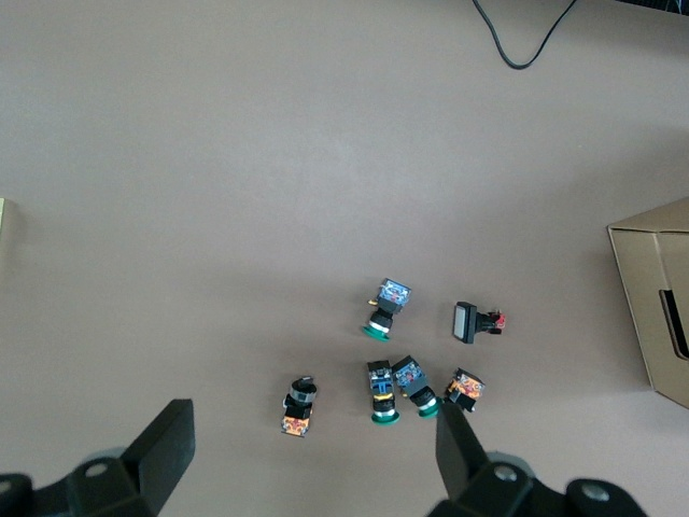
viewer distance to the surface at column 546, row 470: 59.1 cm
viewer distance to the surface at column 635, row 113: 54.4 cm
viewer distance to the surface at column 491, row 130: 54.5 cm
